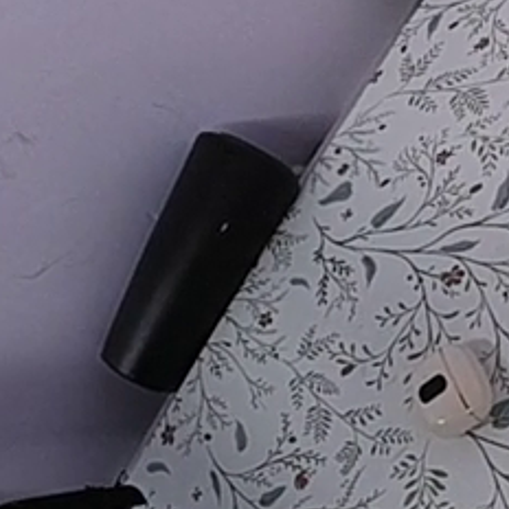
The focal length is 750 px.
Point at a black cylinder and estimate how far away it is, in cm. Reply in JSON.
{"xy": [233, 191], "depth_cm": 57.6}
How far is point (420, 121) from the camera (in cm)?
56.5
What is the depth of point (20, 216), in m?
0.549
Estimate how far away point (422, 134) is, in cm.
55.9
